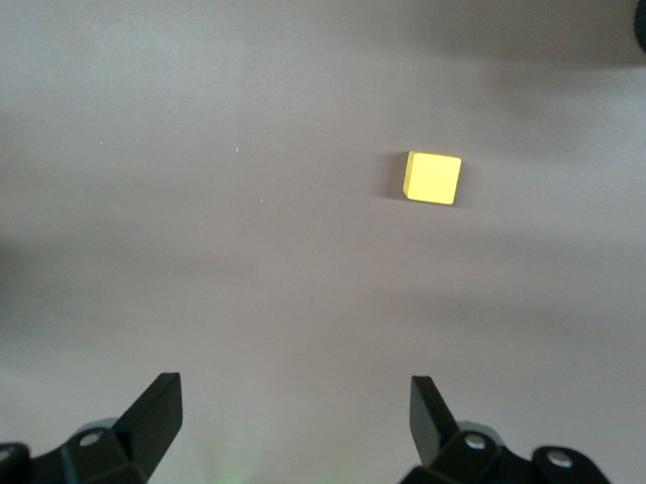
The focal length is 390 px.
For my lab report, what is the width of the yellow block at x=431, y=173?
=> roughly 5.3 centimetres
What's the distance to the yellow block at x=431, y=173 from the camera position?
=> roughly 41.1 centimetres
